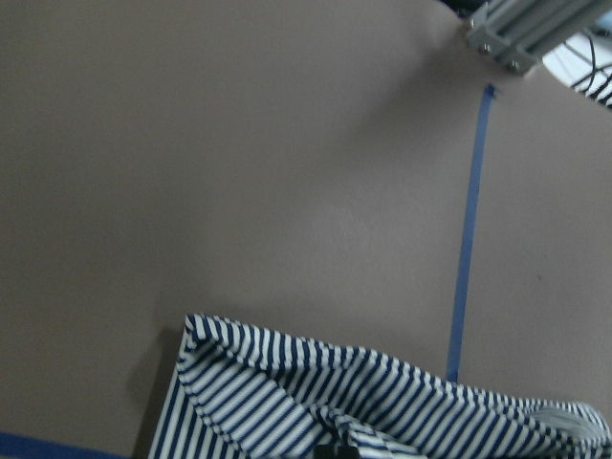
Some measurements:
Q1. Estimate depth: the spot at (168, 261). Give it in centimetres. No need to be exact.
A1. 25 centimetres

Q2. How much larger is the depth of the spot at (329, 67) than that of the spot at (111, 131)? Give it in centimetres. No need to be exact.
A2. 7 centimetres

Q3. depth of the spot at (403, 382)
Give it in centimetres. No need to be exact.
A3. 26 centimetres

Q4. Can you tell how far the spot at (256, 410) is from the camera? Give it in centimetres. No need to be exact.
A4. 23 centimetres

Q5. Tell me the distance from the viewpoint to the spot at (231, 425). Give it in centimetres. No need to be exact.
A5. 23 centimetres

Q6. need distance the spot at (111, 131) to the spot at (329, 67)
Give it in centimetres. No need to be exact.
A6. 16 centimetres

